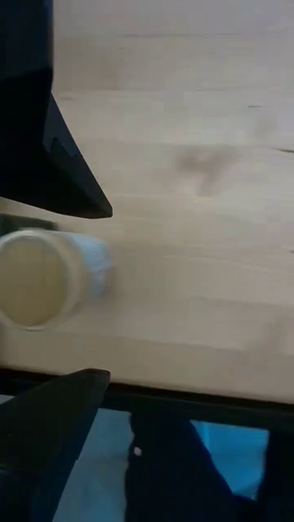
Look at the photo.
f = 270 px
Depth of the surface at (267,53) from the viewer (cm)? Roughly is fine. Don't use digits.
Twenty-three centimetres.
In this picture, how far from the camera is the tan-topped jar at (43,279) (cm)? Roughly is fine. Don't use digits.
Fifteen centimetres.
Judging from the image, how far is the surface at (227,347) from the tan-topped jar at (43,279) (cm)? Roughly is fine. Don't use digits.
Eighteen centimetres.
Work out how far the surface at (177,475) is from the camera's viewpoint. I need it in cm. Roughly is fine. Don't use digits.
Twenty-six centimetres.
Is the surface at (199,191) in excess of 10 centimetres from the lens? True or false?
True.
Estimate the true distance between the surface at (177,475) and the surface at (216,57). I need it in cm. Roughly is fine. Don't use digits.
Forty centimetres.
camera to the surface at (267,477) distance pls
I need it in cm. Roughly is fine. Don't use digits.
Twenty-five centimetres.
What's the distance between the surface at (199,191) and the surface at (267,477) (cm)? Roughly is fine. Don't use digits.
Twenty-eight centimetres.
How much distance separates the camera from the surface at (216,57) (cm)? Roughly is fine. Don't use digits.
Twenty-three centimetres.
